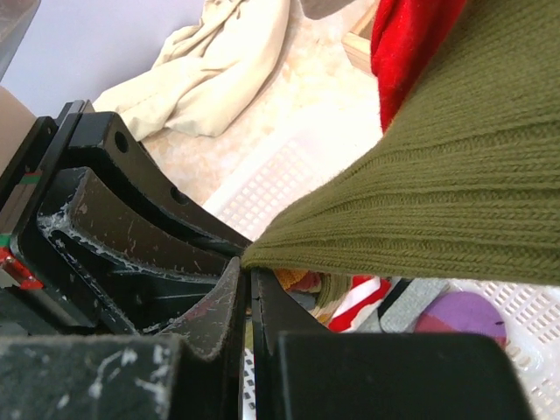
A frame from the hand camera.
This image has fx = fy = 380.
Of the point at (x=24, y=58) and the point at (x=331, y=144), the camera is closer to the point at (x=331, y=144).
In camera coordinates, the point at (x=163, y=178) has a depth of 15 cm.
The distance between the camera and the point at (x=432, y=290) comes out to 37 cm.
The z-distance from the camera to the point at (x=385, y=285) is 38 cm.
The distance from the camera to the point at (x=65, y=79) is 64 cm.
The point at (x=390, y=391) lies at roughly 3 cm from the camera.
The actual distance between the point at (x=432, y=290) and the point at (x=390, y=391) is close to 37 cm.
